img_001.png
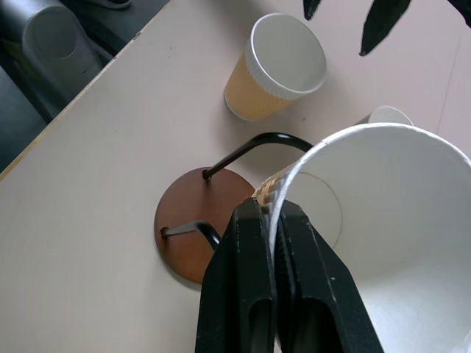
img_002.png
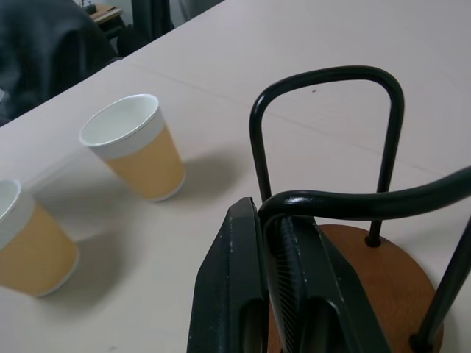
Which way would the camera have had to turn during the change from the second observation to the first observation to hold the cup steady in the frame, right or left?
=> Right
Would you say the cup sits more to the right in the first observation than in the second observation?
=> Yes
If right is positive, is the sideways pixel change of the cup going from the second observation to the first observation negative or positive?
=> Positive
